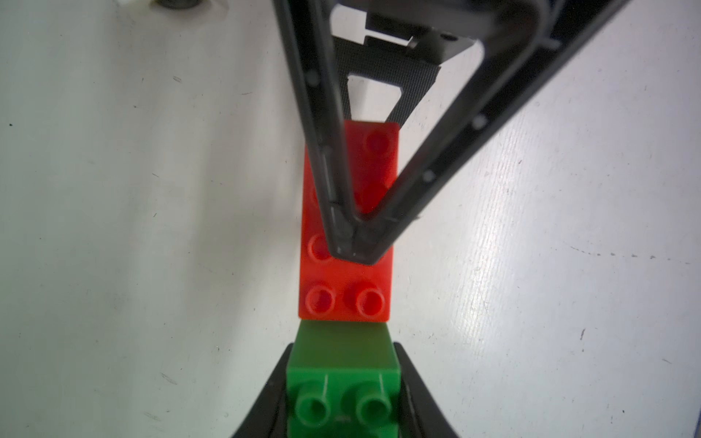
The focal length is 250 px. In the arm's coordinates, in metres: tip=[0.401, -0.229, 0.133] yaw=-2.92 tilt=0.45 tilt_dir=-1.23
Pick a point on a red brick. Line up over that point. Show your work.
Red brick: at (346, 288)
Where the gripper would land: (346, 354)
Gap right in the picture ≈ 0.000 m
Gap up in the picture ≈ 0.028 m
Picture right, in the arm's axes = (cos(yaw), sin(yaw)) = (cos(-2.92), sin(-2.92)) = (-0.976, -0.220)
Picture up, in the arm's axes = (-sin(yaw), cos(yaw)) = (0.220, -0.976)
Move = gap right × picture right + gap up × picture up = 0.000 × (-0.976, -0.220) + 0.028 × (0.220, -0.976) = (0.006, -0.027) m
Goal = tip + move = (0.401, -0.229) + (0.006, -0.027) = (0.407, -0.256) m
Length of the move = √(0.006² + (-0.027)²) = 0.028 m
Already lined up (within 0.02 m)? 0.028 ≥ 0.02, so no
